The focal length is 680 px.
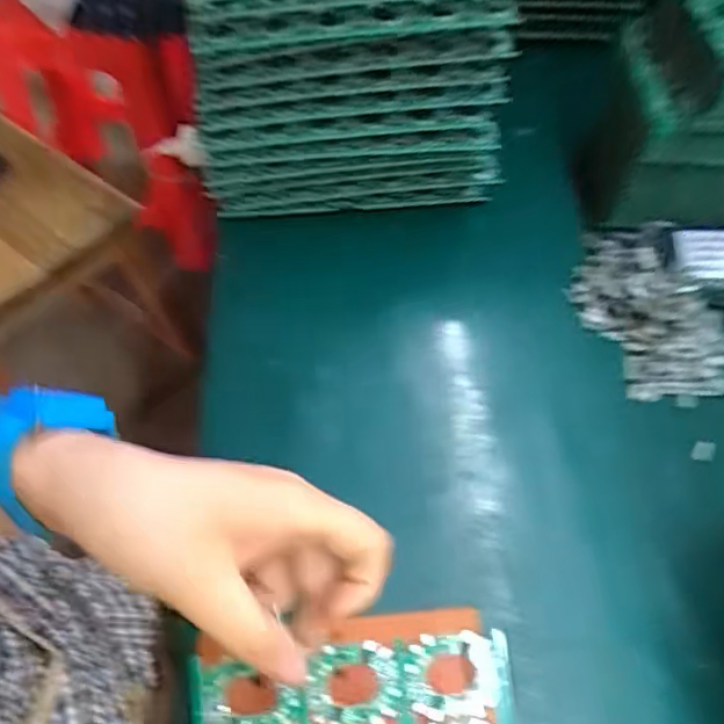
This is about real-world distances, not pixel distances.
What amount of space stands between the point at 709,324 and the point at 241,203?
13.11 inches

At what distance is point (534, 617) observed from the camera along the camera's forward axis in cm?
34.7

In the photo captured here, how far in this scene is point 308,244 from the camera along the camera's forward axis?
588mm

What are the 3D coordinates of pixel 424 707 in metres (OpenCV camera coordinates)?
(0.024, 0.135, 0.250)

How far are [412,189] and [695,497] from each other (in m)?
0.293

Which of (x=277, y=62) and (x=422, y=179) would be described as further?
(x=422, y=179)

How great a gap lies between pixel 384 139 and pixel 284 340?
29.1 cm

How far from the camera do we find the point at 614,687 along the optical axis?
0.327 meters

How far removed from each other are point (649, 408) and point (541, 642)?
0.581 ft

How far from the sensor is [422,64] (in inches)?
19.09

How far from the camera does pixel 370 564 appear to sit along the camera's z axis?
249mm

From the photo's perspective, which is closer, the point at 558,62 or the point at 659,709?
the point at 659,709

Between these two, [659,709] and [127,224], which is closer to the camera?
[659,709]

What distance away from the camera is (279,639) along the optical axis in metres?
0.227

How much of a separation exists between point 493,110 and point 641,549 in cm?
31.0

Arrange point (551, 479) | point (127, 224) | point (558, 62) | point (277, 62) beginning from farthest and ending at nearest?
point (127, 224)
point (558, 62)
point (277, 62)
point (551, 479)

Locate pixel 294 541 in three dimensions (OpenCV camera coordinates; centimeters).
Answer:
(-2.5, 6.5, 23.9)

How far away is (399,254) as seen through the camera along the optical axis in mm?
609

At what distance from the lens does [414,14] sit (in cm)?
46.6

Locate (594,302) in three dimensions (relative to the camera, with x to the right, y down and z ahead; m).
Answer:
(0.159, -0.038, 0.485)

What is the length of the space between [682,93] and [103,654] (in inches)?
20.37

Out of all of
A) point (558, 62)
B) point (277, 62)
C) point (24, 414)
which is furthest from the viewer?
point (558, 62)

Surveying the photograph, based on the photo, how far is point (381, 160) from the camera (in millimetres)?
508
